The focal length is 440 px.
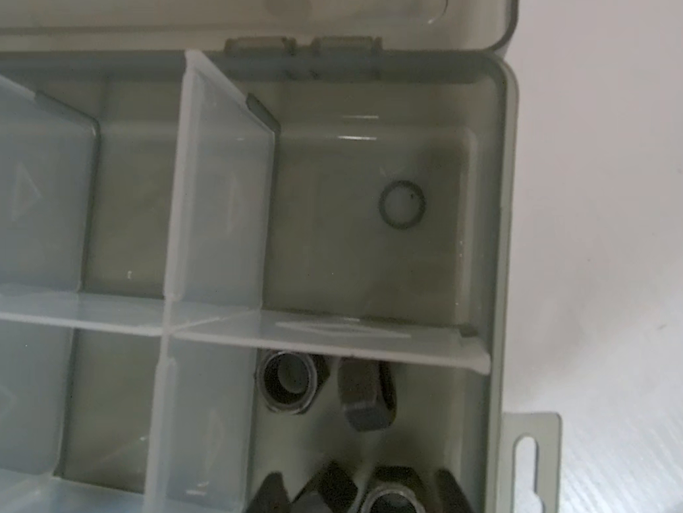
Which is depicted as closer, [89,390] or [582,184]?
[582,184]

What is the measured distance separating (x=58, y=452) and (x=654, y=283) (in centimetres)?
21.0

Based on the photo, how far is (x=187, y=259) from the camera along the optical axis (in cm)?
10.7

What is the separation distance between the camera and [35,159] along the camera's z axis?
0.15 m

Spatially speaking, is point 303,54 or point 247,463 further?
point 247,463

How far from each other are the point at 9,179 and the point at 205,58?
0.08 metres

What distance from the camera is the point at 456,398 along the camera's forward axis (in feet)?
0.46

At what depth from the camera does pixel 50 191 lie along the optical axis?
0.15 meters

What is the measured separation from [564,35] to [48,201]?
181mm

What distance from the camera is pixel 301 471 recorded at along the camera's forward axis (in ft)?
0.49

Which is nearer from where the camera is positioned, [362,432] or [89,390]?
[362,432]

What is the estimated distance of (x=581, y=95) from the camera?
0.14 m

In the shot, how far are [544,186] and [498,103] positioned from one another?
0.05 m

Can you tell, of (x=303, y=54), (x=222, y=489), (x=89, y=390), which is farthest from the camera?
(x=89, y=390)

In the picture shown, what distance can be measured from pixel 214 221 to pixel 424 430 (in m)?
0.09

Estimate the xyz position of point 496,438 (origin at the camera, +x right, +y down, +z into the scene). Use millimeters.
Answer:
(34, 37, 97)

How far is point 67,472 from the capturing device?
0.17m

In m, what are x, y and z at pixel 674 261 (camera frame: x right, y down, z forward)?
(0.103, 0.001, 0.132)

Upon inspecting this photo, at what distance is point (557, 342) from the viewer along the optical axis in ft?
0.45

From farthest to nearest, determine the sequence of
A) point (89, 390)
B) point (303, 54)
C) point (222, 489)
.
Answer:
point (89, 390) > point (222, 489) > point (303, 54)

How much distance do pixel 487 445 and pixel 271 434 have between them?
0.08 meters

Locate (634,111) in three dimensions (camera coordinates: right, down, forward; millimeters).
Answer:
(94, -43, 137)

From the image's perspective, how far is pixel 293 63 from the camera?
0.378ft
